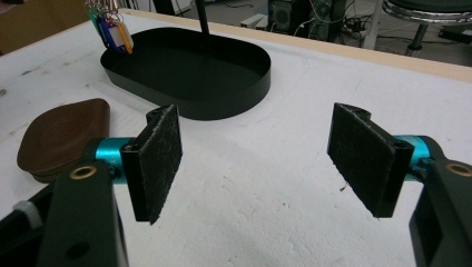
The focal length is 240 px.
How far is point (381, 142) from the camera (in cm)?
7.7
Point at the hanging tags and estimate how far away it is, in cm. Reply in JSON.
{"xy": [114, 29], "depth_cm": 36.8}
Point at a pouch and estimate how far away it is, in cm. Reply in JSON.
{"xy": [60, 136], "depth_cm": 26.7}
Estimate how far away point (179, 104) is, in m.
0.287
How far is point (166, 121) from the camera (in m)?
0.097
